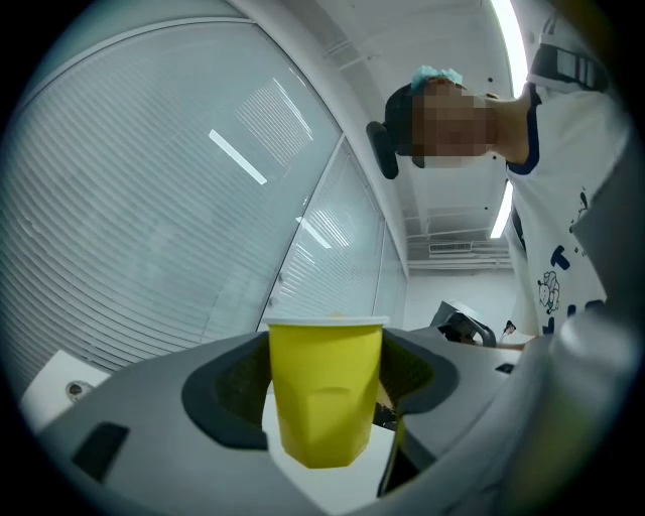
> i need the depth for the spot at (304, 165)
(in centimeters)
64 cm.
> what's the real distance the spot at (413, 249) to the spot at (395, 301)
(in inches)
64 in.
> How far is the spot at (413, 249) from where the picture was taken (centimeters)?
300 cm.
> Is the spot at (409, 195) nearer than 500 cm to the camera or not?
Yes.
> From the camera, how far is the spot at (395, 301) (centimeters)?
195 cm.
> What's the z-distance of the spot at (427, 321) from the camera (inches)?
95 in.
